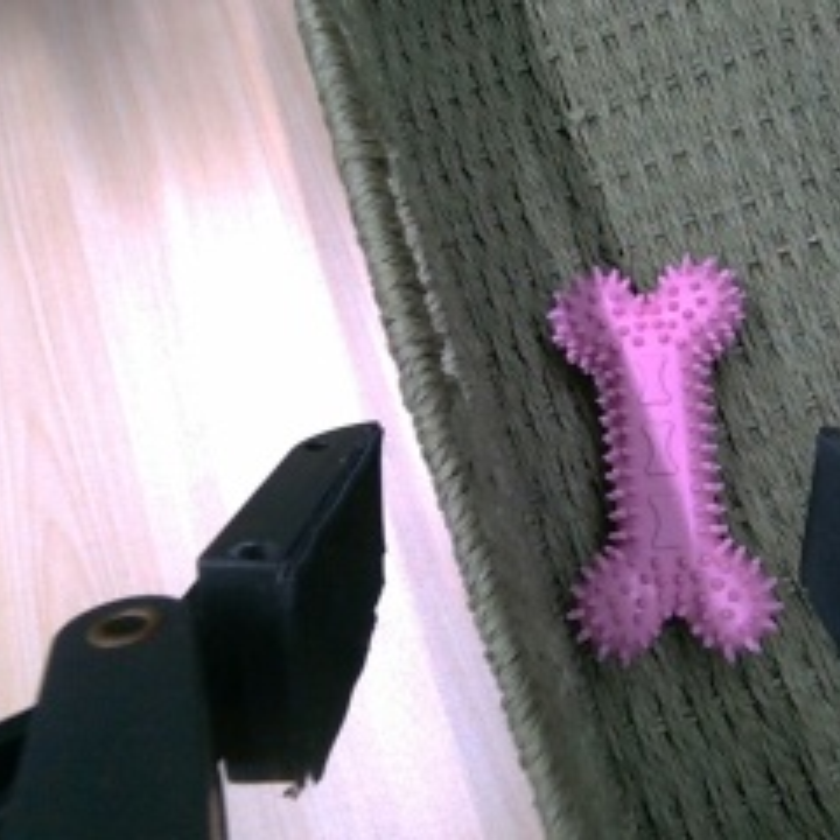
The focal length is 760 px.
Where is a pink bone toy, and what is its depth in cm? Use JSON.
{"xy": [663, 460], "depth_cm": 21.8}
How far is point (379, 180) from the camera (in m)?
0.154
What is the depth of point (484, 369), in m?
0.257
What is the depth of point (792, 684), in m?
0.226
